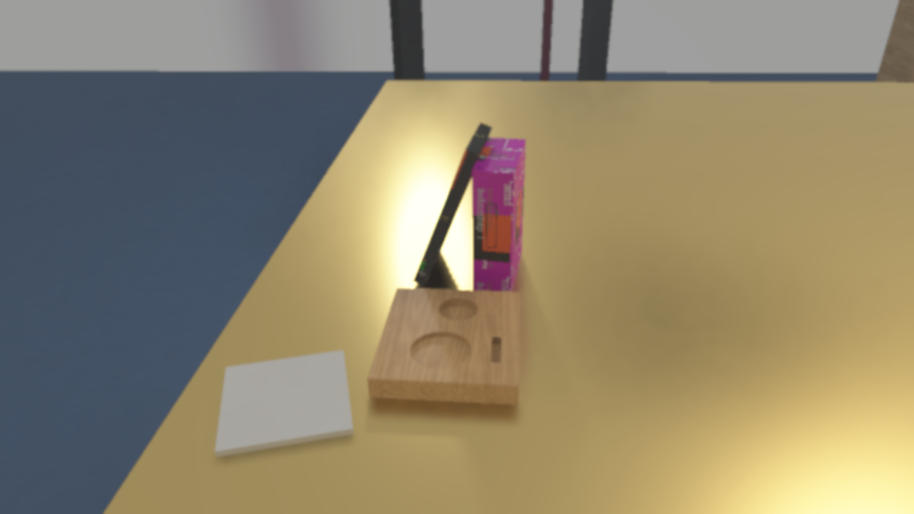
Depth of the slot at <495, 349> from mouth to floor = 0.6 centimeters
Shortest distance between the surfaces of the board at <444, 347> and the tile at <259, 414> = 1.3 centimeters
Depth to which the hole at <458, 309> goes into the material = 0.7 centimeters
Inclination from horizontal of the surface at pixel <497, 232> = 90 degrees
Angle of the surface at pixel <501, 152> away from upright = 90 degrees
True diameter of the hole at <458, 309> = 3.0 centimeters
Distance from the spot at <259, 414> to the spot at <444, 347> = 13.1 centimeters
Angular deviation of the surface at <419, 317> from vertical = 90 degrees
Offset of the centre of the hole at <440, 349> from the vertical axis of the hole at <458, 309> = 5.2 centimeters
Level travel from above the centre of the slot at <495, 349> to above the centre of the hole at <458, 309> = 5.7 centimeters
